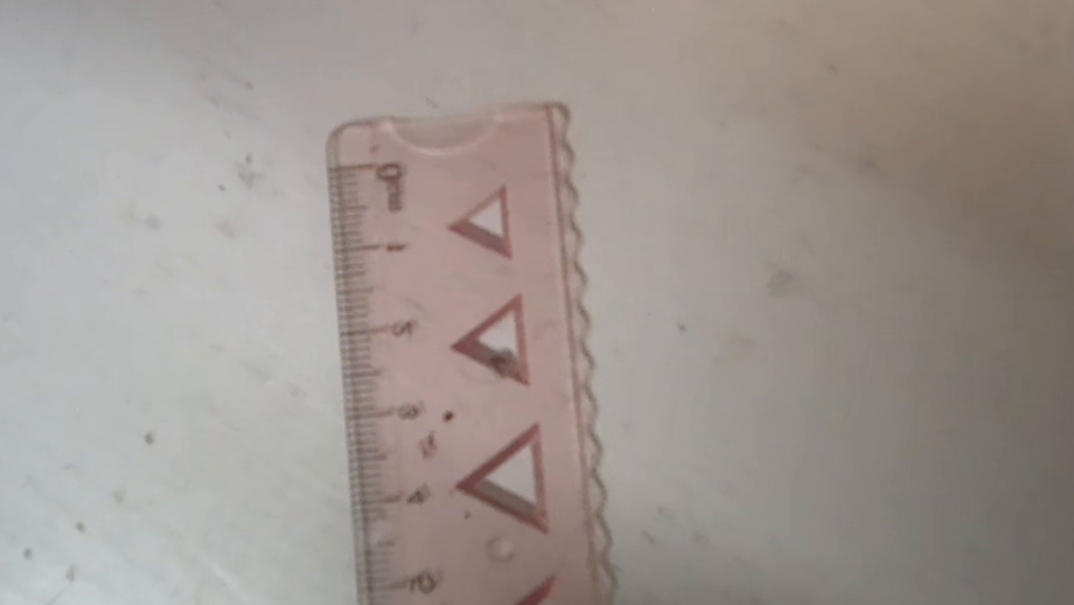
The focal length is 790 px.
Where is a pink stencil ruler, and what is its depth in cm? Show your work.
Pixel: (464, 410)
Edges: (358, 591), (607, 579)
Span in the image = sqrt((607 - 358)**2 + (591 - 579)**2) = 249 px
True span ~ 2.9 cm
Depth = focal length * true span / span in the image = 790 * 2.9 / 249 = 9.2 cm
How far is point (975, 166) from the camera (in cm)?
9.6
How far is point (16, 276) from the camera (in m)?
0.09
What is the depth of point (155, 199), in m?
0.10
